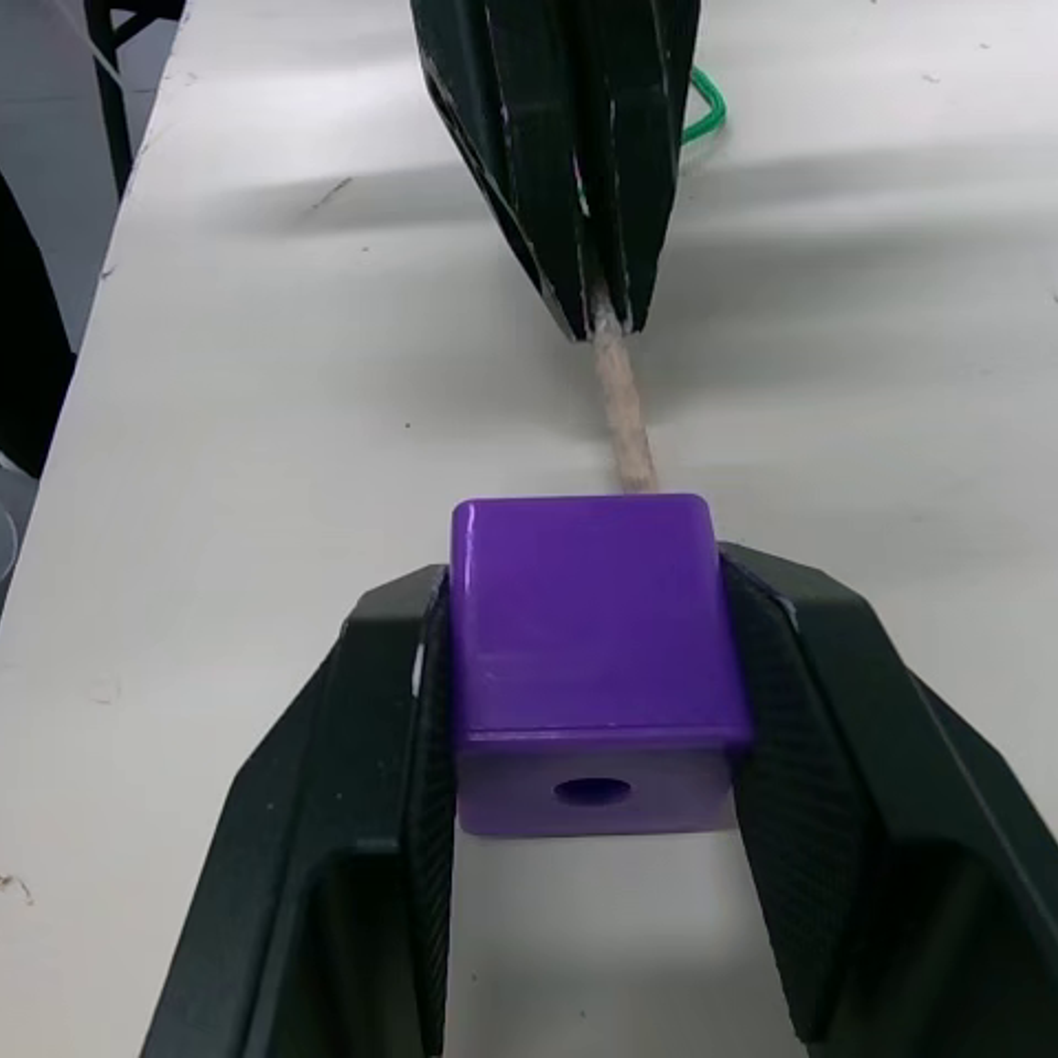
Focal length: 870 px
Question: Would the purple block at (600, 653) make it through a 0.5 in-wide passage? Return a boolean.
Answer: false

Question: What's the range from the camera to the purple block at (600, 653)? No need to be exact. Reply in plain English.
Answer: Seen from the camera, the purple block at (600, 653) lies at a depth of 8 cm.

